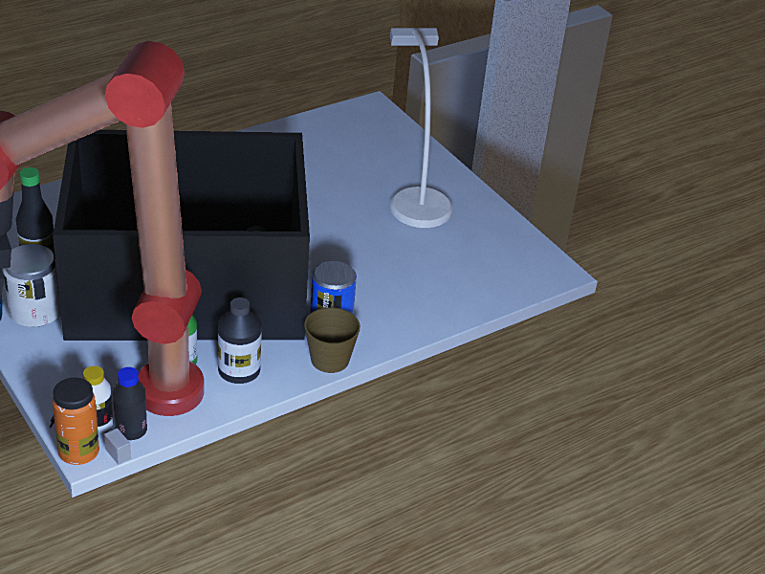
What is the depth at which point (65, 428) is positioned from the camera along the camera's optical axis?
78.80 inches

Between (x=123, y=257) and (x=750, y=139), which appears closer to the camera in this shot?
(x=123, y=257)

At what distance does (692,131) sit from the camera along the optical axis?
449.8 centimetres

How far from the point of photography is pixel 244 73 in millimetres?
4572

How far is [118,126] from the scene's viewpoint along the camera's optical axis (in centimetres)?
426.9

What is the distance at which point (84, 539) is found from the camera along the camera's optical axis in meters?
3.01

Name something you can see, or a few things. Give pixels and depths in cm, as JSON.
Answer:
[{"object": "bottle", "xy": [239, 343], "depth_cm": 216.3}]

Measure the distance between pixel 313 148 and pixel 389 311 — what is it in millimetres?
515

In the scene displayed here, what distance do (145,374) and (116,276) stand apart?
6.49 inches

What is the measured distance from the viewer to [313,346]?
2220mm

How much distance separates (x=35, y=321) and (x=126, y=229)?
29.1 cm

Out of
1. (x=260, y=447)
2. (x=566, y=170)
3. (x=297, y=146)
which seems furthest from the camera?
(x=566, y=170)

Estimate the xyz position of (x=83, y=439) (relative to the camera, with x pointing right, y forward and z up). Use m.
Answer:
(-0.442, 2.021, -0.225)

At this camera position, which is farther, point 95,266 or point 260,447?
point 260,447

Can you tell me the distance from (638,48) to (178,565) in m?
2.78

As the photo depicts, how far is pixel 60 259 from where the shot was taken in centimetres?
216.0

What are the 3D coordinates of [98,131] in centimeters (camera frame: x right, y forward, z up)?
(-48.9, 235.8, 26.8)

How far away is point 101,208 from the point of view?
2.45 m
